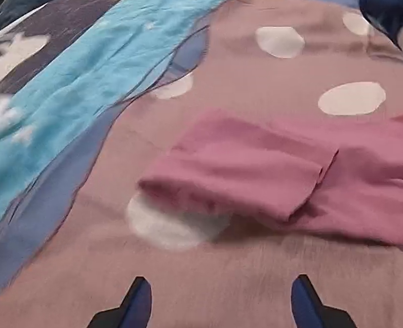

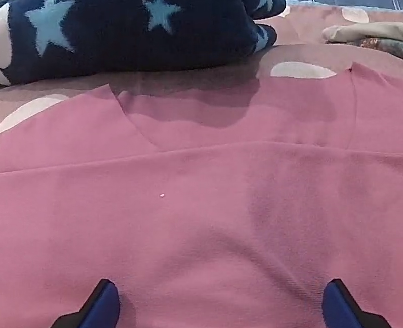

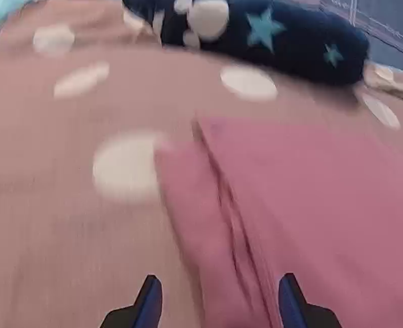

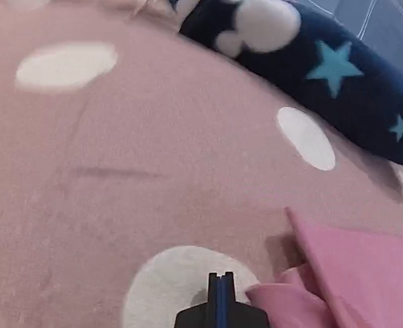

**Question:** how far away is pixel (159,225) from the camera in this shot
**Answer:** ~12.4 centimetres.

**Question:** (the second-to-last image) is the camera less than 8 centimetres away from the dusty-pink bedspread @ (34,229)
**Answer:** Nope.

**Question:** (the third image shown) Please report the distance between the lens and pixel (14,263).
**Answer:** ~15.1 centimetres.

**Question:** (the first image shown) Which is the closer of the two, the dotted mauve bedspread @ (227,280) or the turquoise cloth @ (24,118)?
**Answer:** The dotted mauve bedspread.

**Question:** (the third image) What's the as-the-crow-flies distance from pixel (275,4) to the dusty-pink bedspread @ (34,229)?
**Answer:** ~37.7 centimetres.

